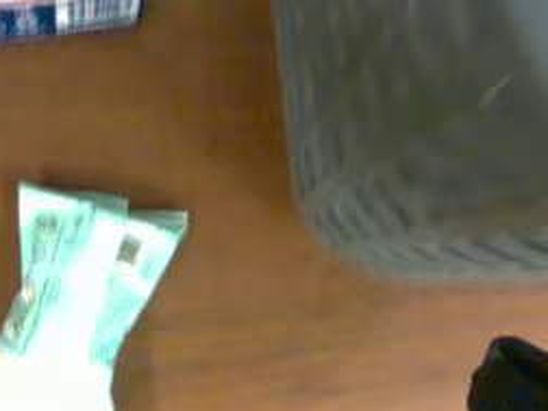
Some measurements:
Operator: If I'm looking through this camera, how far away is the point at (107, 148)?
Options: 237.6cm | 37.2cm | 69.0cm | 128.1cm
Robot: 37.2cm
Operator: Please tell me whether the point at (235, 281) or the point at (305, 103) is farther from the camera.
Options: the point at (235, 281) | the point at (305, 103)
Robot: the point at (235, 281)
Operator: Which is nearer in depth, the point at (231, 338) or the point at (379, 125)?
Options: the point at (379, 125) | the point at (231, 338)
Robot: the point at (379, 125)
